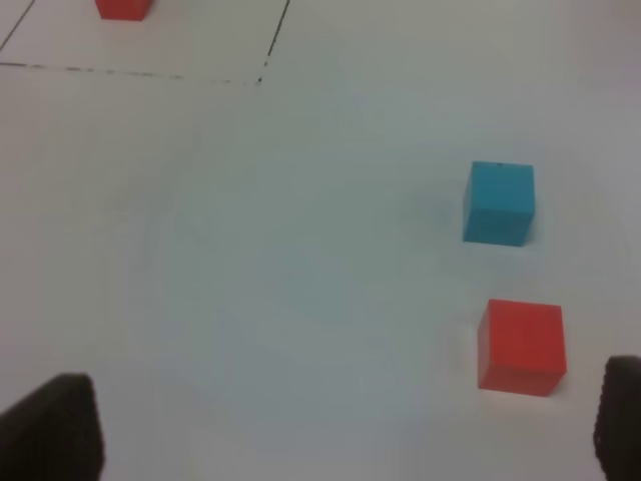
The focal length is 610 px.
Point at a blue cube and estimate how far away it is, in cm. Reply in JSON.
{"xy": [499, 202], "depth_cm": 39.8}
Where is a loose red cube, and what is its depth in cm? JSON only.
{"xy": [521, 346], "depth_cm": 33.9}
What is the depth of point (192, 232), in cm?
43.0
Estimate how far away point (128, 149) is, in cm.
47.7
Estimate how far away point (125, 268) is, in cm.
41.4
